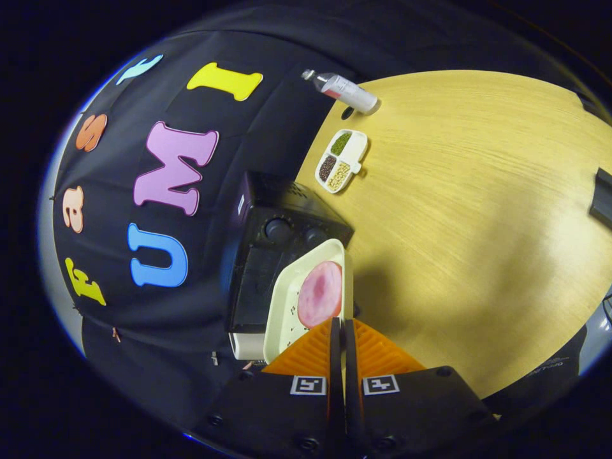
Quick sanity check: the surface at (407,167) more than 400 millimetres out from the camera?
Nope

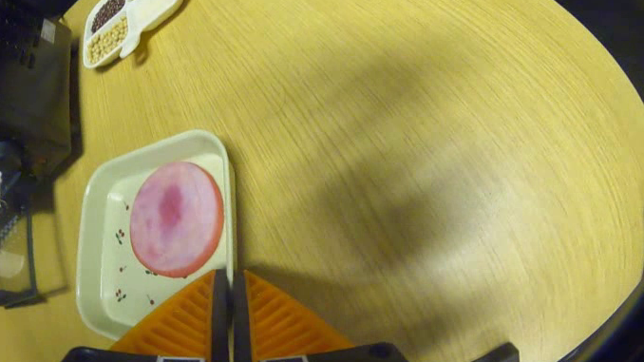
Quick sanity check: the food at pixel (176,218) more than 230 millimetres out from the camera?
Nope

